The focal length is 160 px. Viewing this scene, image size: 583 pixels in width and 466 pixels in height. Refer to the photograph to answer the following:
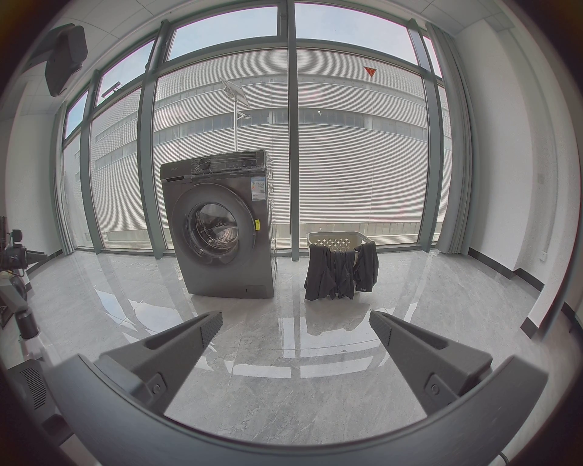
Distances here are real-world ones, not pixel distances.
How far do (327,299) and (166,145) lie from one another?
193.6 centimetres

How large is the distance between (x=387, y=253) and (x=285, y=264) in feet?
3.451

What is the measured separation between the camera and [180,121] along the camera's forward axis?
1.098 m

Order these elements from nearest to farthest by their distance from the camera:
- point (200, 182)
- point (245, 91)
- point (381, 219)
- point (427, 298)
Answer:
point (200, 182)
point (427, 298)
point (245, 91)
point (381, 219)

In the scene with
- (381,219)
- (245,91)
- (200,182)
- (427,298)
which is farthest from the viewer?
(381,219)

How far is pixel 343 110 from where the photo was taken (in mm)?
1124

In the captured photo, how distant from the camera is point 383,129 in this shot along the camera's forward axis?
1176 millimetres

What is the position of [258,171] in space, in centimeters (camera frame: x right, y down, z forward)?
(-15.0, -27.9, 68.0)

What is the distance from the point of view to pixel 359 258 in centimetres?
82.1

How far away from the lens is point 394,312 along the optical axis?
0.742 metres

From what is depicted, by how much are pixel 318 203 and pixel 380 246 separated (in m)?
0.812

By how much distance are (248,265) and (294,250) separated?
0.605 metres

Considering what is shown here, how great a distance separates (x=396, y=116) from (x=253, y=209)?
1.607 metres

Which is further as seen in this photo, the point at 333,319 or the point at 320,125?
the point at 320,125

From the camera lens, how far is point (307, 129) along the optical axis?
118.0 centimetres

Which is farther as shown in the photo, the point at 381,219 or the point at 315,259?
the point at 381,219

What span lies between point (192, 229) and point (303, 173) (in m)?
0.972

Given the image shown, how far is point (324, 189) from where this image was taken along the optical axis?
4.475 ft

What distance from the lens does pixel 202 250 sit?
794 millimetres

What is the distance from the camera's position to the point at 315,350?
59.2cm

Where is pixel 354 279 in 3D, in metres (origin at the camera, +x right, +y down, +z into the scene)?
(0.353, 0.265, 0.840)

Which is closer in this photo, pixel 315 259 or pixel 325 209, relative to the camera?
pixel 315 259

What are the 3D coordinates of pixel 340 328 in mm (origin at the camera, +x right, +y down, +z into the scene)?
(242, 477, 699)
